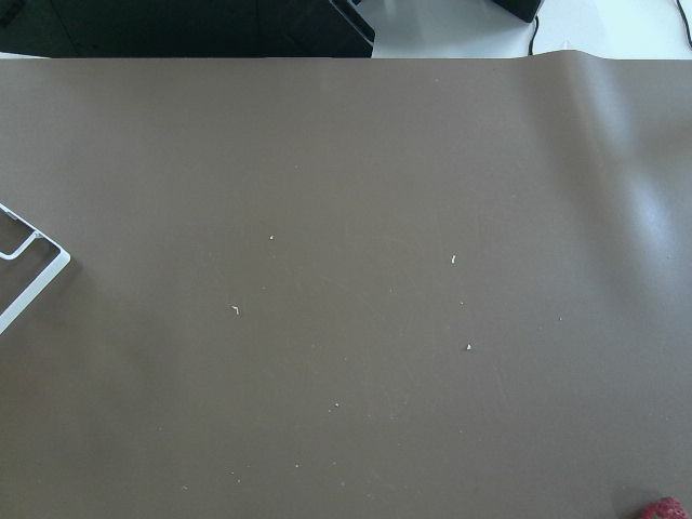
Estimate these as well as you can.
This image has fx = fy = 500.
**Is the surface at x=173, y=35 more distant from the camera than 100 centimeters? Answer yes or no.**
No.

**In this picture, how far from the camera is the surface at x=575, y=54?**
Approx. 49.5 centimeters.

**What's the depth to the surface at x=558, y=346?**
Approx. 39.1 centimeters.

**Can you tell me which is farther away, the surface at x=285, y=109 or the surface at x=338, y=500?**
The surface at x=285, y=109.

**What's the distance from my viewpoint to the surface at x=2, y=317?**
Approx. 34.7 centimeters.

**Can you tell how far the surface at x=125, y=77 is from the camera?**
Approx. 43.1 centimeters.

